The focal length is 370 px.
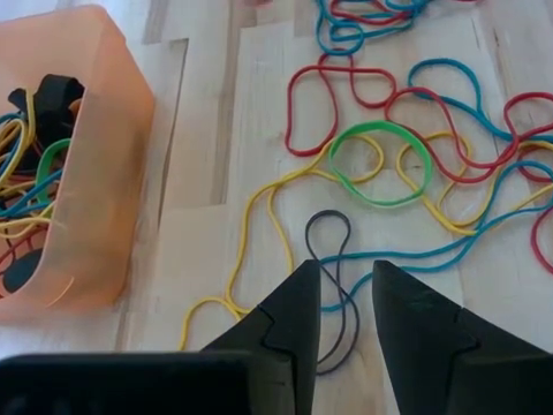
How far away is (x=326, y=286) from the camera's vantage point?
0.200m

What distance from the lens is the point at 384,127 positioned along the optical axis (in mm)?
228

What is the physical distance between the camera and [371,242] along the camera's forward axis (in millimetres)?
204

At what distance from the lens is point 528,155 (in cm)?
20.0

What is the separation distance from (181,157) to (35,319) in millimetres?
132

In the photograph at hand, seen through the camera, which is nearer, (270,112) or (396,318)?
(396,318)

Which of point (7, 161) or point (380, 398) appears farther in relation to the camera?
point (7, 161)

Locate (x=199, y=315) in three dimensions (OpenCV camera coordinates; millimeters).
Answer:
(-42, 60, 212)

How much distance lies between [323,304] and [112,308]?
12.5cm

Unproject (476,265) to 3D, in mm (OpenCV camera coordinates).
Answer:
(104, 30, 184)

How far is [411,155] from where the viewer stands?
0.720 feet

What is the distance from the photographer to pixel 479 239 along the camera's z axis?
18.9cm

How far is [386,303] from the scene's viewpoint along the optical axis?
8.5 centimetres

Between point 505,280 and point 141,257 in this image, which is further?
point 141,257

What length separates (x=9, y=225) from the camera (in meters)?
0.237

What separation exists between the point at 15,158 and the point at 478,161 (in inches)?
11.60

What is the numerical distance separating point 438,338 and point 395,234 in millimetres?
147
